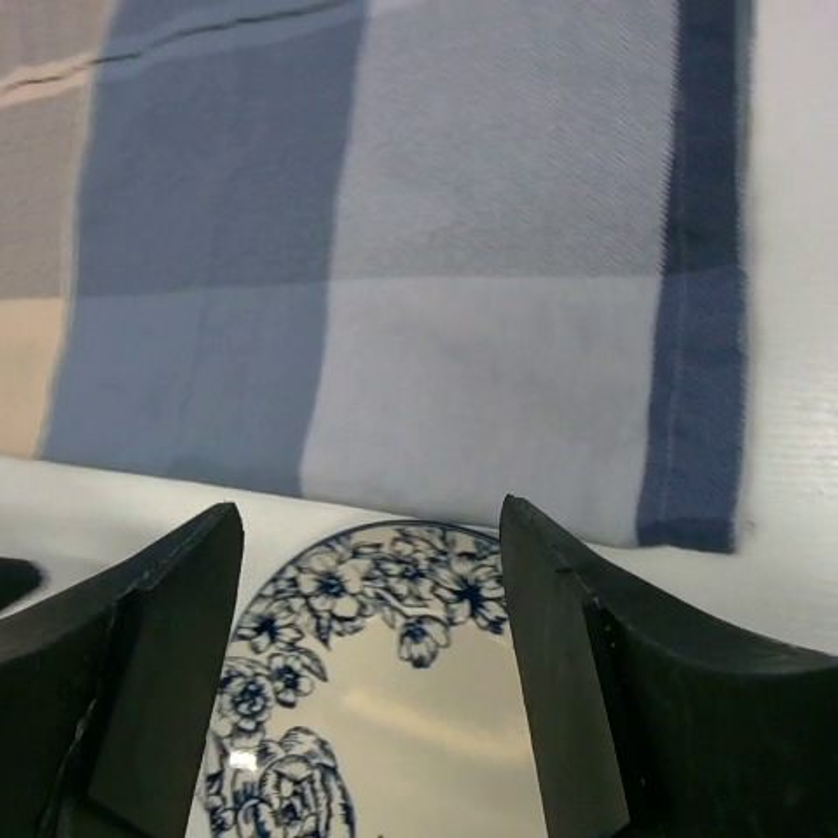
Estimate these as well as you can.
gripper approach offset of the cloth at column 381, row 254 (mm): 189
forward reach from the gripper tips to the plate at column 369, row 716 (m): 0.013
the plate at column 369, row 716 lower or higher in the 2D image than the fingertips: lower
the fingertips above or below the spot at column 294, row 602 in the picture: above
